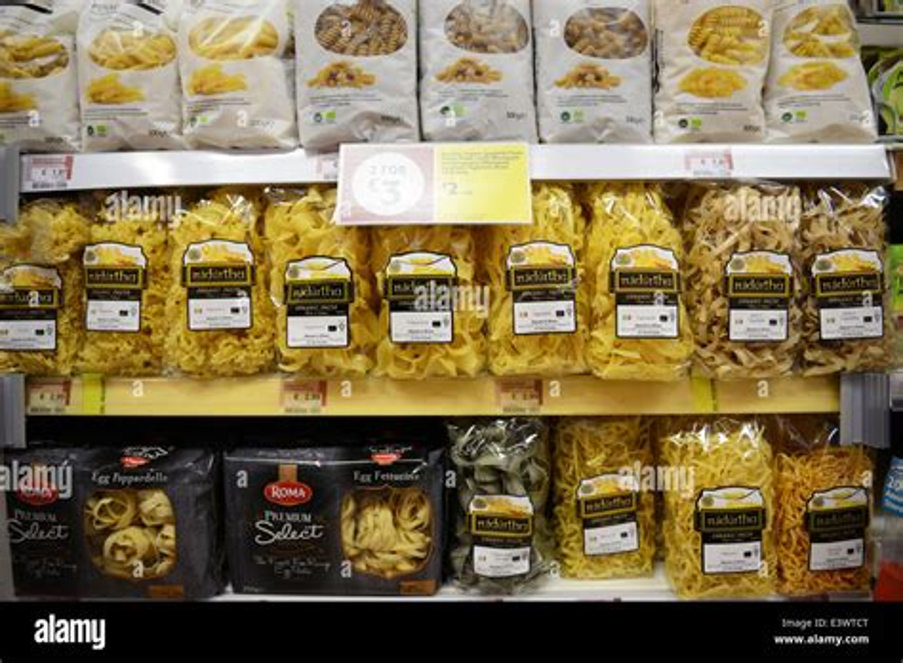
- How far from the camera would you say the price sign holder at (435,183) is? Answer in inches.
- 43.2 in
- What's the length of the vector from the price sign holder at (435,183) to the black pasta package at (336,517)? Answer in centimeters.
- 39.3 cm
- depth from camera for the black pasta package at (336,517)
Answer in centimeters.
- 116.5 cm
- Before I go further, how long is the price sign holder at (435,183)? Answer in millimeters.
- 204 mm
